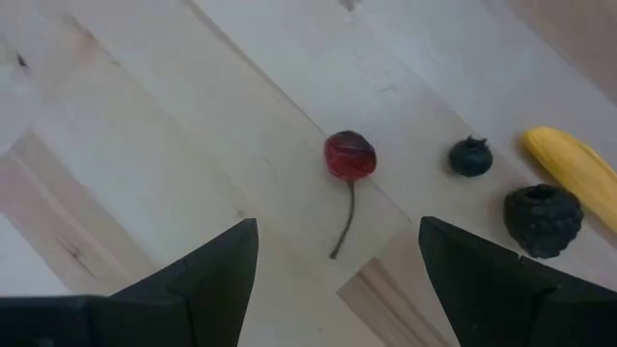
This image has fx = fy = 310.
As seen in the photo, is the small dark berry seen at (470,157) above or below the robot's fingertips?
In the photo, the small dark berry seen at (470,157) is above the robot's fingertips.
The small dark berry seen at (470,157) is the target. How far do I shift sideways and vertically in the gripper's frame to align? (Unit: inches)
Shift 2.0 inches right and 0.8 inches up.
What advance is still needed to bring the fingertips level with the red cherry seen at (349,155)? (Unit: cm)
Close to 1.0 centimetres.
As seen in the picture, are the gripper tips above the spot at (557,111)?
No.
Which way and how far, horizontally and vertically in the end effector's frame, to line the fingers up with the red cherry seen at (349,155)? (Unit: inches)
The gripper should go 0.1 inches right and 0.9 inches up.
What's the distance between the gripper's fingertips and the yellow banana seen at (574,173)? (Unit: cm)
Something like 8.9 centimetres.
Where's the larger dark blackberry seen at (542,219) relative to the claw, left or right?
Right, as far as I can tell.
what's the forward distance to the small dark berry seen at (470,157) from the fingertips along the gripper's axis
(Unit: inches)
It's 0.6 inches.
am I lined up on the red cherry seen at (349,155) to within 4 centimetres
yes
